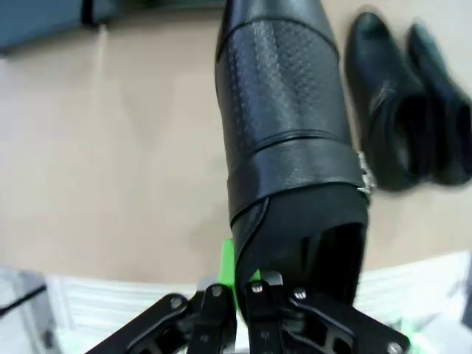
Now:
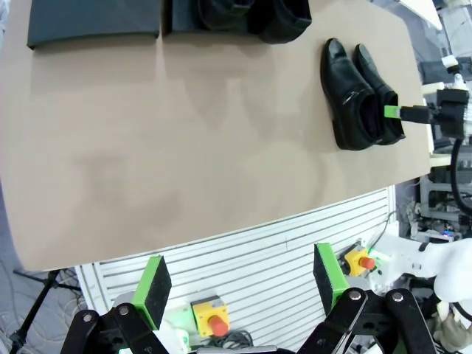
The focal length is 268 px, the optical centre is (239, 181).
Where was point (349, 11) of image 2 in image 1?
out of view
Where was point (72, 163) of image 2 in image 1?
[13, 165]
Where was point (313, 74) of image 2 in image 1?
hidden
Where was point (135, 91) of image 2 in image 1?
[70, 93]
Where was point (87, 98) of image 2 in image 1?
[31, 101]
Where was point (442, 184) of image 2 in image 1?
out of view
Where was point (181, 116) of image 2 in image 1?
[109, 123]
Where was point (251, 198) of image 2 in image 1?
[190, 244]
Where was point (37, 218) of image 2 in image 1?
out of view
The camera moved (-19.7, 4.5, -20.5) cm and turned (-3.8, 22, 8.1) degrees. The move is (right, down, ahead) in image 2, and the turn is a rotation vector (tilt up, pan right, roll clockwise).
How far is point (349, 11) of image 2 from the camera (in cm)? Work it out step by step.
Same point in image 1: out of view, so can't triangulate
Estimated depth ≈ 60.9 cm
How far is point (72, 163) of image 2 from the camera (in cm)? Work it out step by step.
Same point in image 1: (13, 165)
Lens distortion: too large to triangulate
Estimated depth ≈ 36.5 cm
